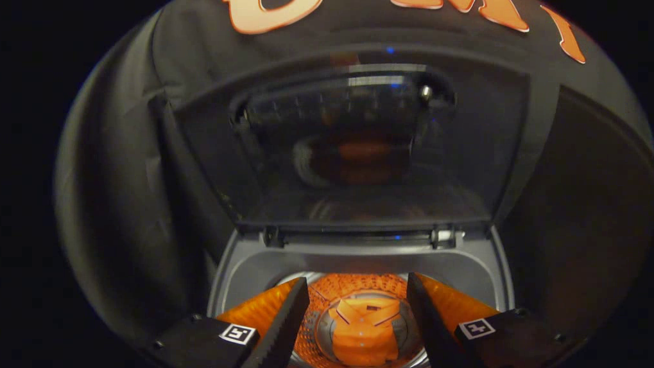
closer to camera: the spot at pixel 181,153 or the spot at pixel 439,229?
a. the spot at pixel 439,229 b. the spot at pixel 181,153
a
distance from camera to the spot at pixel 222,282?
a. 30 cm b. 56 cm c. 104 cm
a
Is the spot at pixel 185,221 set back farther from the camera than the spot at pixel 303,242?
a. No b. Yes
b
Tell me the distance between the spot at pixel 181,153 and the spot at pixel 198,240.
a. 66 cm b. 32 cm c. 140 cm
b
is the spot at pixel 300,192 behind the spot at pixel 198,240 depth-wise
a. No b. Yes
a
Measure how far the spot at pixel 222,282 and the spot at pixel 303,242 are from each other.
a. 2 cm b. 18 cm c. 4 cm d. 9 cm
b
